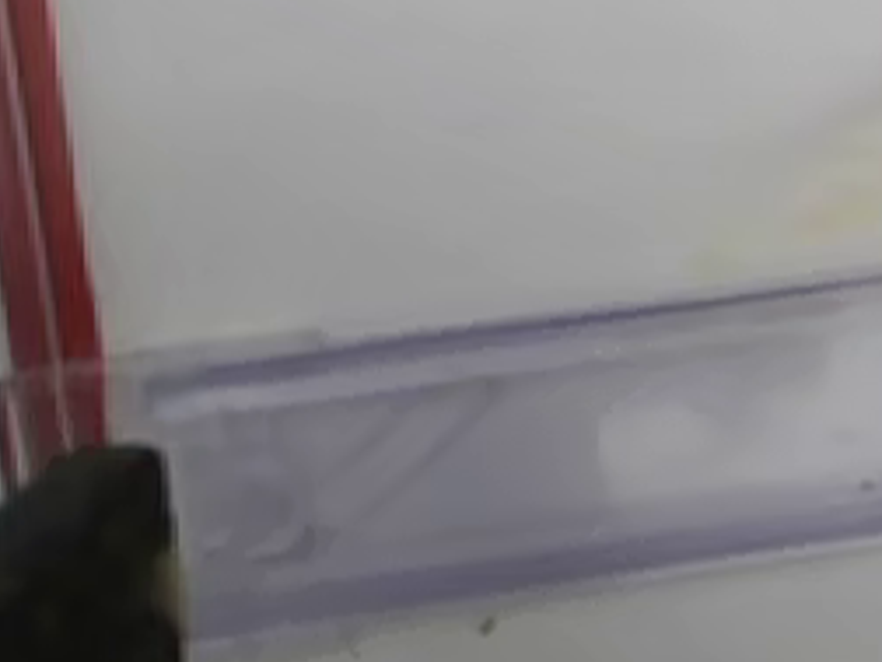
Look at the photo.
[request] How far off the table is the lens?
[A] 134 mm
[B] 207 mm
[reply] B
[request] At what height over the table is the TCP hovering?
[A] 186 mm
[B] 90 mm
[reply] B
